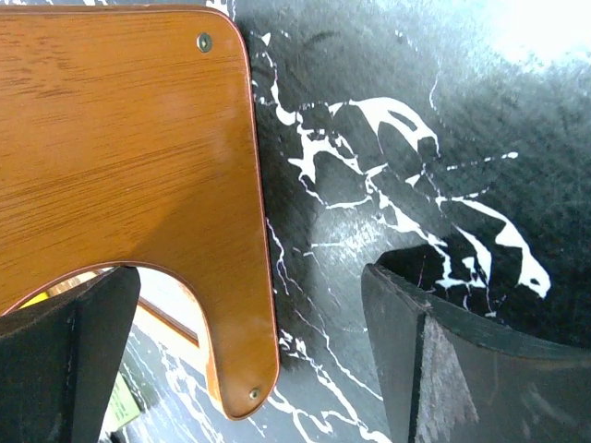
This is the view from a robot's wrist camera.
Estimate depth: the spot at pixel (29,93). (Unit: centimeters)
The depth is 10.4 centimetres.

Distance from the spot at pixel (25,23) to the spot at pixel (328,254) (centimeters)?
Best guess: 12.6 centimetres.

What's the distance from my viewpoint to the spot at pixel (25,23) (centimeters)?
Close to 10.1 centimetres.

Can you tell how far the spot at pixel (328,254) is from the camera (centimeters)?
It's about 16.6 centimetres away.

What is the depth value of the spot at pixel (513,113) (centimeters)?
Maybe 10.6 centimetres.

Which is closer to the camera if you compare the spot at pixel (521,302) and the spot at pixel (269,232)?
It's the spot at pixel (521,302).

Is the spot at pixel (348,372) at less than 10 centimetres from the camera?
No.

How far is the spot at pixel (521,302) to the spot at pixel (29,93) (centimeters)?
roughly 15.1 centimetres

